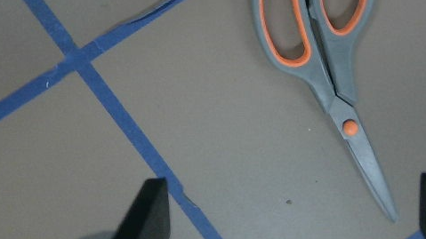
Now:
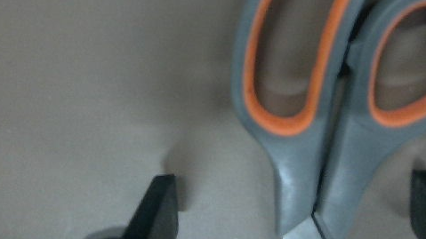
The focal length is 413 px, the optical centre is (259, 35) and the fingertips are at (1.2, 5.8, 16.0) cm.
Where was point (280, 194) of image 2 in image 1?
[316, 92]
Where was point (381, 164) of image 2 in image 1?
[353, 54]
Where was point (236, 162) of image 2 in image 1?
[286, 91]
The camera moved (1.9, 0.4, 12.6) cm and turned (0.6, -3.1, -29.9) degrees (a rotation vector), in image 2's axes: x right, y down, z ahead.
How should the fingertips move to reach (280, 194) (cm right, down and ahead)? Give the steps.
In image 1: (316, 92)
Lens distortion: small
Corrected for the turn = (316, 92) rotated by (-0.6, 3.1, 29.9) degrees = (301, 123)
Parallax in y = 123 - 194 = -71 px
Pixels from centre = 123 - 35 = 88 px
Depth = (focal length · move down - pixels from centre · move ahead) / parallax = (413 · 0.4 - 88 · 12.6) / (-71) = (165.2 - 1108.8) / (-71) = -943.6 / (-71) = 13.3 cm
Right of the camera = (x - centre x) · depth / focal length = (280 - 259) · 13.3 / 413 = 0.7 cm
Down from the camera = (y - centre y) · depth / focal length = (194 - 35) · 13.3 / 413 = 5.1 cm
From the fingertips = (right, down, depth) - fingertips = (0.7, 5.1, 13.3) - (1.2, 5.8, 16.0) = (-0.5, -0.7, -2.7) cm
Between the fingers? maybe
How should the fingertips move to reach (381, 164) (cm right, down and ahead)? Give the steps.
In image 1: (353, 54)
Lens distortion: small
Corrected for the turn = (353, 54) rotated by (-0.6, 3.1, 29.9) degrees = (352, 109)
Parallax in y = 109 - 164 = -55 px
Pixels from centre = 109 - 35 = 74 px
Depth = (focal length · move down - pixels from centre · move ahead) / parallax = (413 · 0.4 - 74 · 12.6) / (-55) = (165.2 - 932.4) / (-55) = -767.2 / (-55) = 13.9 cm
Right of the camera = (x - centre x) · depth / focal length = (381 - 259) · 13.9 / 413 = 4.1 cm
Down from the camera = (y - centre y) · depth / focal length = (164 - 35) · 13.9 / 413 = 4.3 cm
From the fingertips = (right, down, depth) - fingertips = (4.1, 4.3, 13.9) - (1.2, 5.8, 16.0) = (2.9, -1.5, -2.1) cm
Between the fingers? maybe
